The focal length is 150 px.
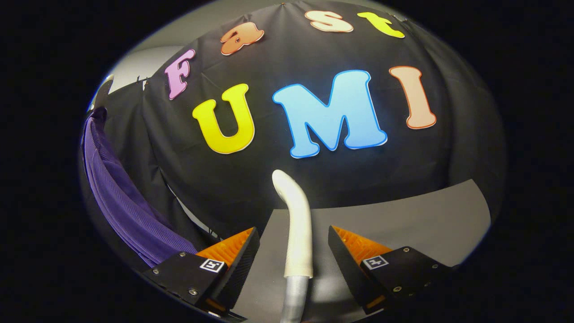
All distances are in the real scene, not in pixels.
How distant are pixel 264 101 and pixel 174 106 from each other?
1.799 feet

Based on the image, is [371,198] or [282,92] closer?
[282,92]

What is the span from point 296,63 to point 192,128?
1.871 feet

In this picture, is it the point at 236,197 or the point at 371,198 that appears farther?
the point at 236,197

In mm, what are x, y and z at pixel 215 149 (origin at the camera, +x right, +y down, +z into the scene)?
(-352, -92, 616)

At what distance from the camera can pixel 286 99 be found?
456 mm

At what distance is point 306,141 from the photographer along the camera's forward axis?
1.680 ft

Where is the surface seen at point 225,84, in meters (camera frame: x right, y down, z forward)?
(-0.267, -0.388, 0.466)

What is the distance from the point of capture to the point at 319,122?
1.535 feet

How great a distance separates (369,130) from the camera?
0.431 m

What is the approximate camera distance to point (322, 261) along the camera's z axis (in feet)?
0.628

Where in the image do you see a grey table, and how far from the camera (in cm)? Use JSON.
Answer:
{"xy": [404, 219], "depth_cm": 20.3}

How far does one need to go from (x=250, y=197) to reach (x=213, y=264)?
66.6cm

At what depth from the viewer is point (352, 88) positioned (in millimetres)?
378

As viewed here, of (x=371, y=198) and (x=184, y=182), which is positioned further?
(x=184, y=182)

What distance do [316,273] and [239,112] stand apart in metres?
0.608

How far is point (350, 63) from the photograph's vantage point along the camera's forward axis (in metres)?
0.334

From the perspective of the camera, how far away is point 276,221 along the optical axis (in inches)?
12.21
